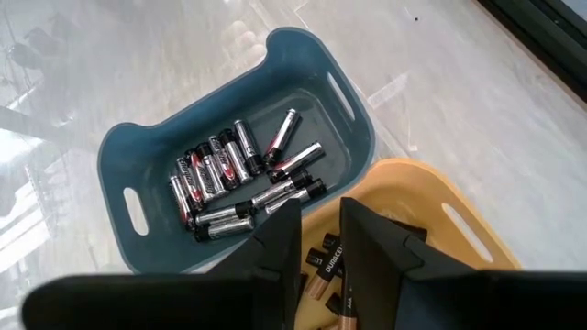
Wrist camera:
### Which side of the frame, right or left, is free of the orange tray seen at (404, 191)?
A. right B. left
B.

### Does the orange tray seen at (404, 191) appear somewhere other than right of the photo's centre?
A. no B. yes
A.

